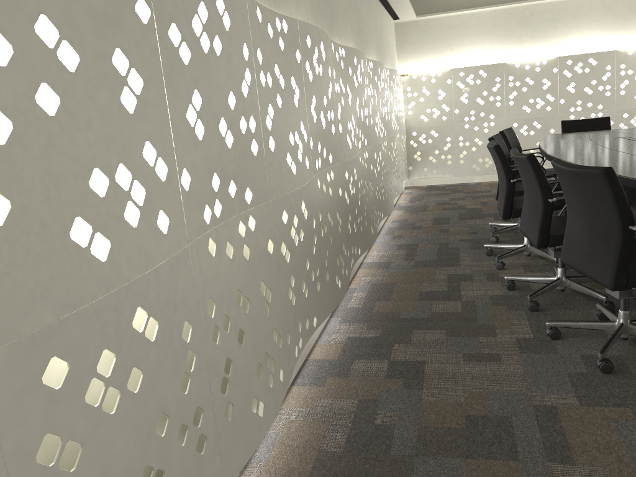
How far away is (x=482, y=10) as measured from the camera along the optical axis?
6.39 meters

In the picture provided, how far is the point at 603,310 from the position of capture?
7.88ft

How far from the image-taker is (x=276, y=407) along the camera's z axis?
1752 millimetres

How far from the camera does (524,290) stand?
295 centimetres

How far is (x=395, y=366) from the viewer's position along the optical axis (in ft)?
7.34

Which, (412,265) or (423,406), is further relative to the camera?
(412,265)

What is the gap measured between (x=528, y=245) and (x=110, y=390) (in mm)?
2958

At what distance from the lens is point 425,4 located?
6640mm

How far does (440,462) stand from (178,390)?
2.77 ft

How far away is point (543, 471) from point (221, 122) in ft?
4.42

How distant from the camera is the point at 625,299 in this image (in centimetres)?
217

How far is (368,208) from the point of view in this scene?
12.5 ft

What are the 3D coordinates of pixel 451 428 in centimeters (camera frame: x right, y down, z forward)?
(43, 61, 177)

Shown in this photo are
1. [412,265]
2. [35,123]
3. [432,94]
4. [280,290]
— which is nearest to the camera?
[35,123]

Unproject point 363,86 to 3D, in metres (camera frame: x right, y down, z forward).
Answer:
(0.32, -1.05, 3.80)

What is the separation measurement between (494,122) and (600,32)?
1.49 metres

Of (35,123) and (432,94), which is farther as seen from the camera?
(432,94)

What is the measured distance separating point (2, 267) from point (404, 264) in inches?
122

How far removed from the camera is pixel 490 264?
3.47 m

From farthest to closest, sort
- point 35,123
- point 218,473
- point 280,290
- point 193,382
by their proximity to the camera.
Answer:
1. point 280,290
2. point 218,473
3. point 193,382
4. point 35,123

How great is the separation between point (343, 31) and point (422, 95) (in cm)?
344

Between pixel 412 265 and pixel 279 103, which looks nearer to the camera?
pixel 279 103

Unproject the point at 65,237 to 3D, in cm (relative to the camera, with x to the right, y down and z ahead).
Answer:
(-39, 0, 86)
